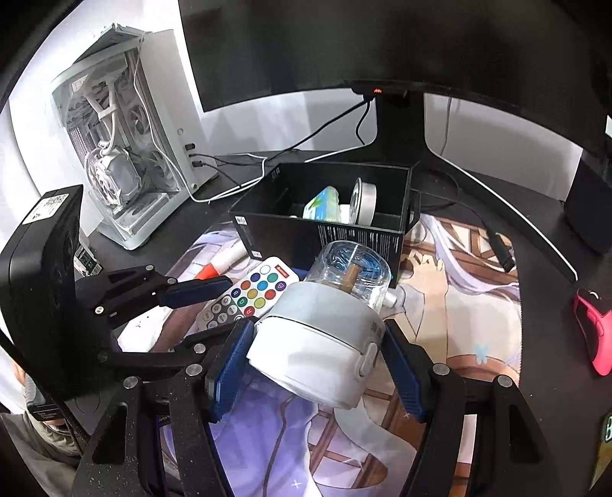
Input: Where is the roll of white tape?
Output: The roll of white tape is in the black open box.
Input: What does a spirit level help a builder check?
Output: It helps a builder check whether a surface is perfectly horizontal or vertical.
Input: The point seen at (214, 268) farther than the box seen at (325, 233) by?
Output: 6.0 cm
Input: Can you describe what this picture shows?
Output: A black gripper with blue pads holds a white and grey container with a clear part over a dark desk, with a printed mat, a remote, an open black box, a monitor, a white computer case and a pinkish-red mouse around it.
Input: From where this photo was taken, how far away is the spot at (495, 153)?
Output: 40.7 cm
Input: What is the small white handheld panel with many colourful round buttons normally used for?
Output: It is a remote control, normally used to operate a device such as coloured lights from a distance.
